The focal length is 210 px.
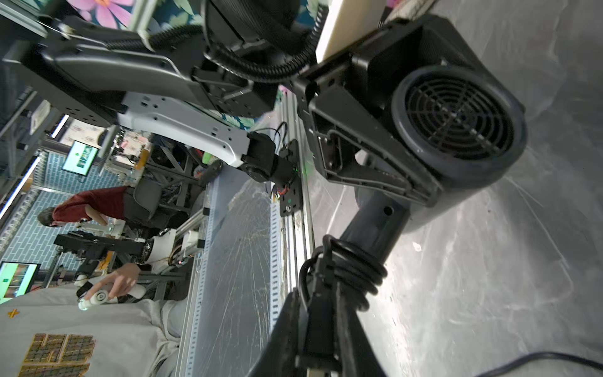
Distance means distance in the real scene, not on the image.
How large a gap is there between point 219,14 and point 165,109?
24.0 centimetres

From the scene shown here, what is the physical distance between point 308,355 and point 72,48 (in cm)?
35.4

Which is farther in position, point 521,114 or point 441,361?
point 441,361

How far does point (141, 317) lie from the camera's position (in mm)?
903

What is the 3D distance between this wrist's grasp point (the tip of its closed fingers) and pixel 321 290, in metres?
0.01

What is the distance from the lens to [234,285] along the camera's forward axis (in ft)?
1.86

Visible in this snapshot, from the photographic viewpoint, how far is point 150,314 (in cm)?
92.1

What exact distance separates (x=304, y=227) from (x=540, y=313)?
34.8 cm

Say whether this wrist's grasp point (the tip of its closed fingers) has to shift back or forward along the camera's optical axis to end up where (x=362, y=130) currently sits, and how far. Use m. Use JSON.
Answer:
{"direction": "forward", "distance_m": 0.020}

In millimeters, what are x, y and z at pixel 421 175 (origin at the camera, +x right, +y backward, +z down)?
(54, -104, -3)

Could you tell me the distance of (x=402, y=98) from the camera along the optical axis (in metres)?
0.12

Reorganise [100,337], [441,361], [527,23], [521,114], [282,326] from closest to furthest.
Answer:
[282,326]
[521,114]
[441,361]
[527,23]
[100,337]

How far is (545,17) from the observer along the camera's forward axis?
28.0cm

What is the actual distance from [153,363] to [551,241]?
117.7cm

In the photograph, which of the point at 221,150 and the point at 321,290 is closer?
the point at 321,290

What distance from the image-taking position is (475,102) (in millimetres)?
113

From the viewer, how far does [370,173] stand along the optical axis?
140mm

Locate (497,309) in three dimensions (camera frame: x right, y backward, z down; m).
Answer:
(0.202, -0.229, 0.129)

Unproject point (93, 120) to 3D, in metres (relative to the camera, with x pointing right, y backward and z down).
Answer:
(-0.306, -0.296, -0.082)

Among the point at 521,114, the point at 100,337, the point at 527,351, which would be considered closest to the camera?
the point at 521,114

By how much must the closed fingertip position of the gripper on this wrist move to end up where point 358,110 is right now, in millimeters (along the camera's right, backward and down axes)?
(26, -24, -89)

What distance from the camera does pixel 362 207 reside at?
153 mm

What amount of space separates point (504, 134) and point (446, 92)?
0.03m

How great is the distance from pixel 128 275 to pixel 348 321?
3.359ft

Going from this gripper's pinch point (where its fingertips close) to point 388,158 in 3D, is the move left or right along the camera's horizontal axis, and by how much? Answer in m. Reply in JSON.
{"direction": "right", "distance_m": 0.041}

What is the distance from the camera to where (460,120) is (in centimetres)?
11.2

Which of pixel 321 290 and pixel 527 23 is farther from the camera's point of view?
pixel 527 23
